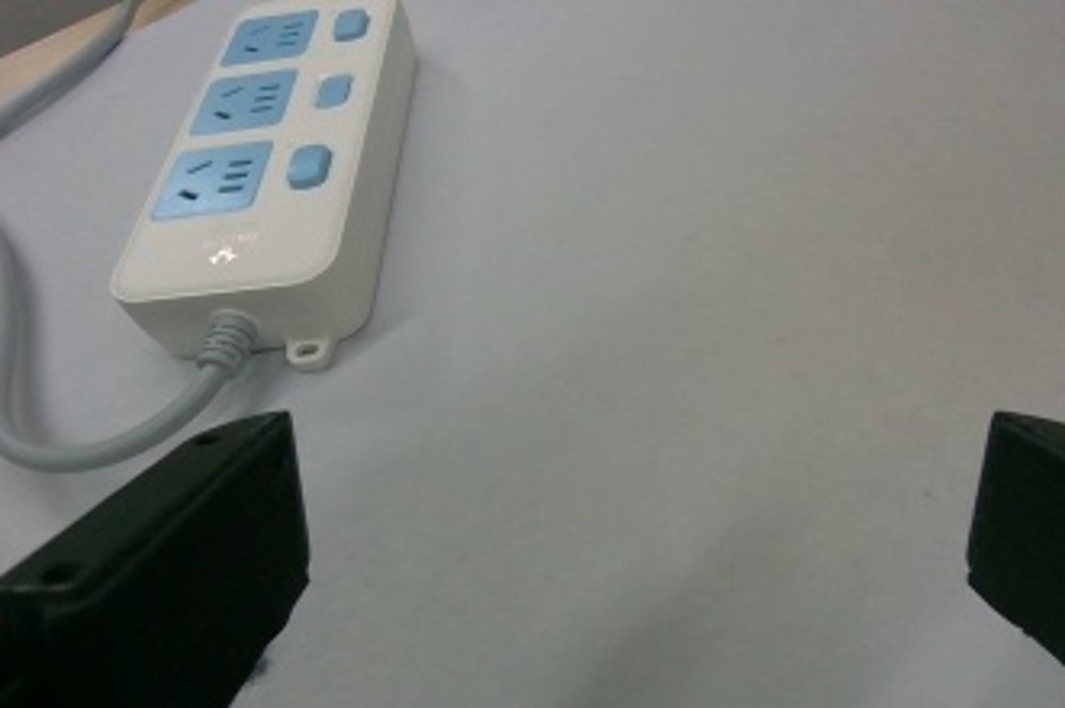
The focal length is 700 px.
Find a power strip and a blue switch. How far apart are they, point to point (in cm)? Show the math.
Power strip: at (262, 223), depth: about 20.9 cm
Blue switch: at (310, 165), depth: about 21.8 cm
Offset across the image: about 2.3 cm
Depth offset = 21.8 - 20.9 = 0.9 cm
Straight-line distance = sqrt(offset across the image^2 + depth offset^2) = sqrt(2.3^2 + 0.9^2) = 2.5 cm
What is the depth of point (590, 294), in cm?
21.7
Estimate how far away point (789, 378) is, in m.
0.192
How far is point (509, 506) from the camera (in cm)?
17.9
